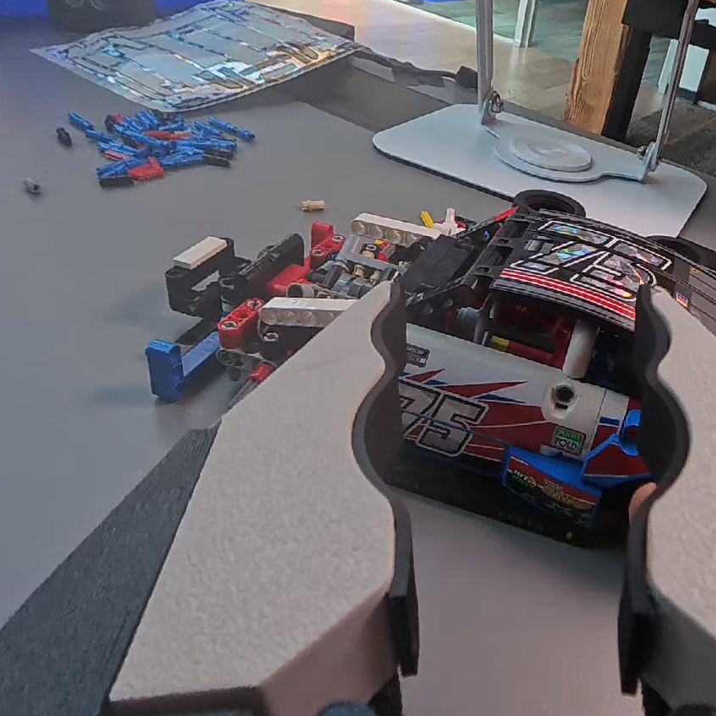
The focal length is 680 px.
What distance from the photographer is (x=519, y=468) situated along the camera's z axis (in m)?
0.216

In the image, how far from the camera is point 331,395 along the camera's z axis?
0.338 ft

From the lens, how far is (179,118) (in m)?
0.483

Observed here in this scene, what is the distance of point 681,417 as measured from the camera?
88 mm

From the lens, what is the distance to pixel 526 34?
3.911m

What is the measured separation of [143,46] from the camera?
1.908ft

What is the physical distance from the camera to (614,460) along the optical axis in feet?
0.637

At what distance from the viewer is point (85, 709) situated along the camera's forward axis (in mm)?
69

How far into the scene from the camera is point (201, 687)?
6.8 cm
